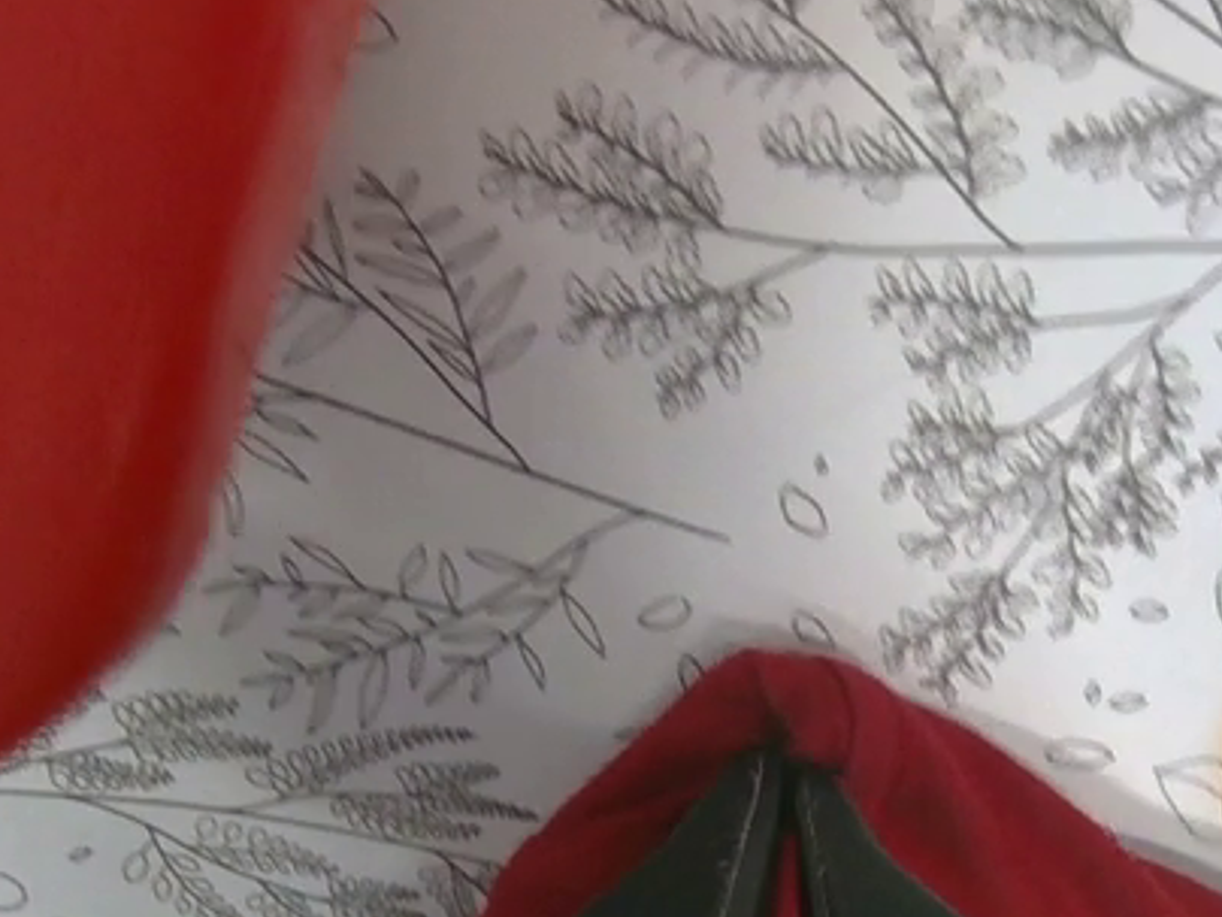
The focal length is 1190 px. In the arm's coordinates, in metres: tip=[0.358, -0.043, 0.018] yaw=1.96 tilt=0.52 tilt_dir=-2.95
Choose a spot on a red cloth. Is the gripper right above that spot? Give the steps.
Red cloth: pixel (957, 812)
Where the gripper would land: (779, 784)
Gap right in the picture ~ 0.021 m
Gap up in the picture ~ -0.002 m
Picture right, in the arm's axes = (cos(yaw), sin(yaw)) = (cos(1.96), sin(1.96)) = (-0.379, 0.925)
Picture up, in the arm's axes = (-sin(yaw), cos(yaw)) = (-0.925, -0.379)
Move = gap right * picture right + gap up * picture up = 0.021 * (-0.379, 0.925) + (-0.002) * (-0.925, -0.379) = (-0.006, 0.020) m
Target = tip + move = (0.358, -0.043) + (-0.006, 0.020) = (0.352, -0.023) m
Distance to move = sqrt((-0.006)**2 + 0.020**2) = 0.021 m
Lined up (within 0.02 m)? 0.021 >= 0.02, so no
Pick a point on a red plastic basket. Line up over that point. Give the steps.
Red plastic basket: pixel (131, 68)
Where the gripper would land: (779, 784)
Gap right in the picture ~ -0.035 m
Gap up in the picture ~ 0.075 m
Picture right, in the arm's axes = (cos(yaw), sin(yaw)) = (cos(1.96), sin(1.96)) = (-0.379, 0.925)
Picture up, in the arm's axes = (-sin(yaw), cos(yaw)) = (-0.925, -0.379)
Move = gap right * picture right + gap up * picture up = -0.035 * (-0.379, 0.925) + 0.075 * (-0.925, -0.379) = (-0.056, -0.061) m
Target = tip + move = (0.358, -0.043) + (-0.056, -0.061) = (0.302, -0.104) m
Distance to move = sqrt((-0.056)**2 + (-0.061)**2) = 0.083 m
Lined up before the move (within 0.02 m)? 0.083 >= 0.02, so no
